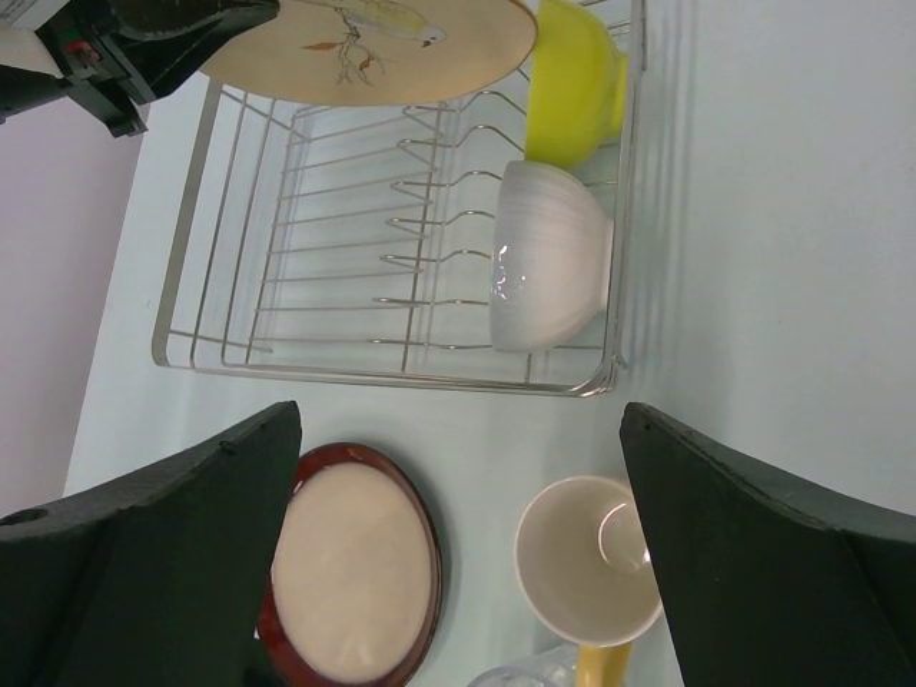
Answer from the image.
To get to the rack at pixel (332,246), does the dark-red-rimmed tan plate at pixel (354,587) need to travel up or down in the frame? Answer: up
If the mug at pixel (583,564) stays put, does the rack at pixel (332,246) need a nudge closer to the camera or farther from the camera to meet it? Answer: closer
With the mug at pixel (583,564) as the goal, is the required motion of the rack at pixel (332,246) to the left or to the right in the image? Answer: right
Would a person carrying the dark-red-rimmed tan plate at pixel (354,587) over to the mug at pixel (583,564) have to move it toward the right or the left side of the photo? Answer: right
